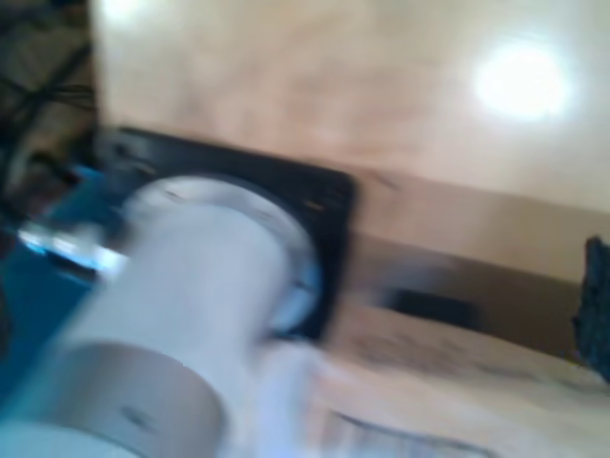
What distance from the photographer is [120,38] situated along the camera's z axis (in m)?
0.288

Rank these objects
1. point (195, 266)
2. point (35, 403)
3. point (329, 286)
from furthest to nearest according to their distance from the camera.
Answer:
point (329, 286) > point (195, 266) > point (35, 403)

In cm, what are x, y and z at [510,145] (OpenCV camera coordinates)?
(9.9, -4.1, 27.8)

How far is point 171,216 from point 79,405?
119mm

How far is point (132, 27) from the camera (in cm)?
28.4

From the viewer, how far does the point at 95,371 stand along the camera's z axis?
225mm

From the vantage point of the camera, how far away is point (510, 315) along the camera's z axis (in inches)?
13.39

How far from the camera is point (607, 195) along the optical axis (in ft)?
0.926

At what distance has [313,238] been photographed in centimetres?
33.0

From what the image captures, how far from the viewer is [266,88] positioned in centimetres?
28.8

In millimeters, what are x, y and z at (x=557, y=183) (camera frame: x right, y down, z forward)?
(124, -24, 285)

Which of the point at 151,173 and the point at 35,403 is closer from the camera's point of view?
the point at 35,403

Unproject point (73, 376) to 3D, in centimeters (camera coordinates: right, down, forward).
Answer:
(-8.8, 5.5, 22.4)

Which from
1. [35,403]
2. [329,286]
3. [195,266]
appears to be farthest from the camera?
[329,286]

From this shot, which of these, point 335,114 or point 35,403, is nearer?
point 35,403

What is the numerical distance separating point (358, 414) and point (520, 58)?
0.578 feet

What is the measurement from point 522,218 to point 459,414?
0.106m

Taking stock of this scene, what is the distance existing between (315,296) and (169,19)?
175 mm

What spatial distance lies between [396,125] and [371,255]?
83 millimetres

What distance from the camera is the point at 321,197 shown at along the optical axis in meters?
0.314

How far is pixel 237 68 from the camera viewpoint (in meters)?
0.284

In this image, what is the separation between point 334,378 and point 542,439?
94 mm

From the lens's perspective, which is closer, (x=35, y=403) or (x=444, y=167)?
(x=35, y=403)
